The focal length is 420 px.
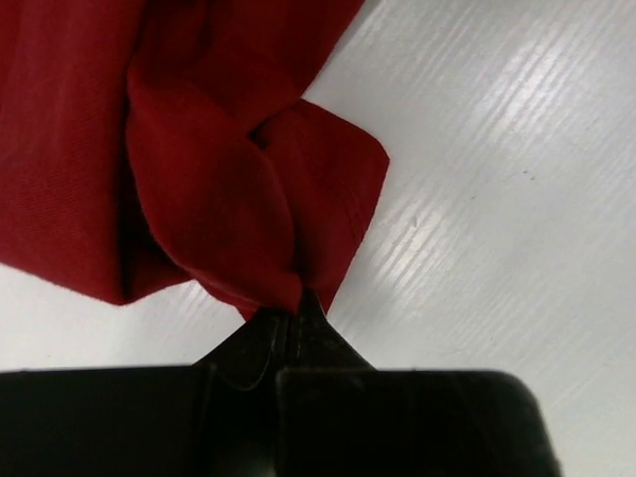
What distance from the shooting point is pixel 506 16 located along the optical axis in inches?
4.75

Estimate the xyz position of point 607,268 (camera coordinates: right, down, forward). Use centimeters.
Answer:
(10.1, 1.1, 14.4)

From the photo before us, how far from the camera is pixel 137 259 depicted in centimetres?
13.4

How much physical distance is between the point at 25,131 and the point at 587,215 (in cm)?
18.0

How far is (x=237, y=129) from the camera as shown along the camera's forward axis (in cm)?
12.1

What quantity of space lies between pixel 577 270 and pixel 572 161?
0.039 m

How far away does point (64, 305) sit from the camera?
15.8 centimetres

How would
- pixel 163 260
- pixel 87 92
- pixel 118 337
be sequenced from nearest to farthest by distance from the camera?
1. pixel 87 92
2. pixel 163 260
3. pixel 118 337

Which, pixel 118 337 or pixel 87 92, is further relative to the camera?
pixel 118 337

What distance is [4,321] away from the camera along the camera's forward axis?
0.162 m

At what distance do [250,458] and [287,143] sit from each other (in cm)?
9.3

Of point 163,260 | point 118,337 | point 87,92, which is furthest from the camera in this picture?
point 118,337

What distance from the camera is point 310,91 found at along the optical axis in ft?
0.425

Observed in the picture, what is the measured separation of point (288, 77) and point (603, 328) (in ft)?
0.469

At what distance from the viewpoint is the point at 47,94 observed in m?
0.119

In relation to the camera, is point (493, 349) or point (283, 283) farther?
point (493, 349)

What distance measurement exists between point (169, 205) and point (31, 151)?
0.044 meters

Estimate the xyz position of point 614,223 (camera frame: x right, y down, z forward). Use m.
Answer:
(0.100, -0.005, 0.139)

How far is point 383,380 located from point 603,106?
5.35 inches

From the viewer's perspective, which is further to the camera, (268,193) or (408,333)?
(408,333)

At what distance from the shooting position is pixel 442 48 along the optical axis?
12.4cm

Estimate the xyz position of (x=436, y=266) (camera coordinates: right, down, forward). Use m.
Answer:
(0.042, 0.010, 0.147)

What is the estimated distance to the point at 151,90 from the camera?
11.5cm
